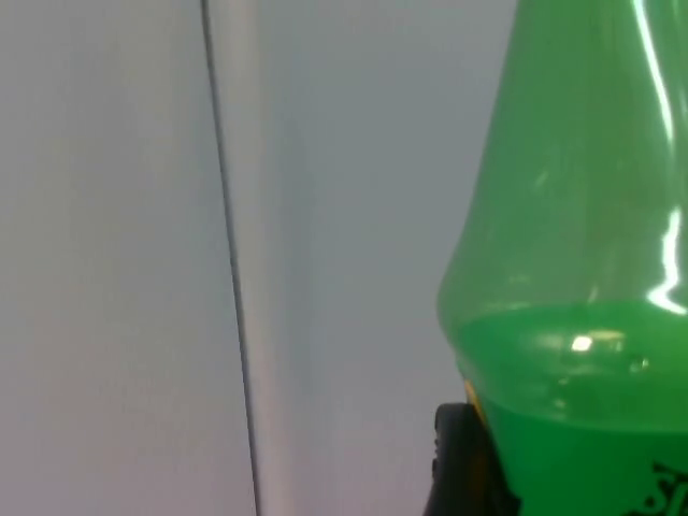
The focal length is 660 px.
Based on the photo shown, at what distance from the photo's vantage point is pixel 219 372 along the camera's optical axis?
0.264m

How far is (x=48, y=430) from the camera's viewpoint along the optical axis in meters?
0.230

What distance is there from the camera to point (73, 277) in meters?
0.228

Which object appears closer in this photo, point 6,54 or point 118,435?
point 6,54

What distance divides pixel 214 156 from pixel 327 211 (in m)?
0.053

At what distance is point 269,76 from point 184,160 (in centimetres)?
4.6

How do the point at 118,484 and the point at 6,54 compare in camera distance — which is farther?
the point at 118,484

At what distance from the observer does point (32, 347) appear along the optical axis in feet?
0.734

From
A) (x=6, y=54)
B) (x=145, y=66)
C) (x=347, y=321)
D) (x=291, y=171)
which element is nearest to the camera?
(x=6, y=54)

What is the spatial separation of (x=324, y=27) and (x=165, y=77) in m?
0.067

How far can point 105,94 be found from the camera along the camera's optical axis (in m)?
0.226

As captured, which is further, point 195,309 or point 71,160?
point 195,309

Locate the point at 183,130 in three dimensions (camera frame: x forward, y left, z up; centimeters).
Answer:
(24.2, 6.0, 5.1)

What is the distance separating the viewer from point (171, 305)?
0.817 ft

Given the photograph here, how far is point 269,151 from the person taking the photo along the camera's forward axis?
259 mm

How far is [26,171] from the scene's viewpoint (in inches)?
8.49

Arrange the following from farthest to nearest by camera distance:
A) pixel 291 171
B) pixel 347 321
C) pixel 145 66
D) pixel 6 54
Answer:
pixel 347 321 > pixel 291 171 > pixel 145 66 > pixel 6 54

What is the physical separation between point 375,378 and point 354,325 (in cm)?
3.0

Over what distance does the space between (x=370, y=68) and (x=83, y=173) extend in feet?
0.402

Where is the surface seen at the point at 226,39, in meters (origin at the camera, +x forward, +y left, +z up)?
(0.244, 0.045, 0.085)

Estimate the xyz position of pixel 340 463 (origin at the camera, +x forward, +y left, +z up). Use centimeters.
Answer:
(30.7, 0.4, -9.0)

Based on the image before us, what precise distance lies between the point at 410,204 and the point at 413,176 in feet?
0.041

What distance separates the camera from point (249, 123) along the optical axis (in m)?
0.253
